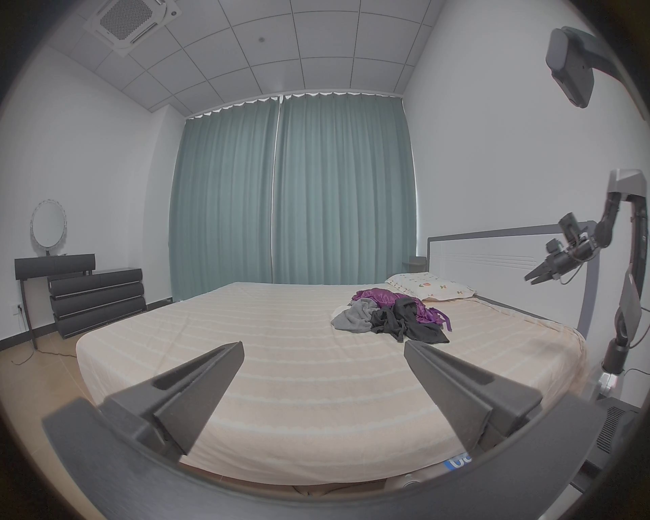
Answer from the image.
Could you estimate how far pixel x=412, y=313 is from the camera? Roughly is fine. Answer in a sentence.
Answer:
The camera is separated from pixel x=412, y=313 by 2 ft.
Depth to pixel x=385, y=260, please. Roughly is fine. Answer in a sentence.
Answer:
The distance from the camera to pixel x=385, y=260 comes out to 6 ft.
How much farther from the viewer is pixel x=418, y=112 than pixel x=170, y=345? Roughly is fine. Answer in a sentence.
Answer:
Pixel x=418, y=112 is farther from the camera than pixel x=170, y=345 by 3 ft.
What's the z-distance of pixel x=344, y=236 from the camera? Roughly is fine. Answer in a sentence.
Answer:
The estimated depth of pixel x=344, y=236 from the camera is 6 ft.
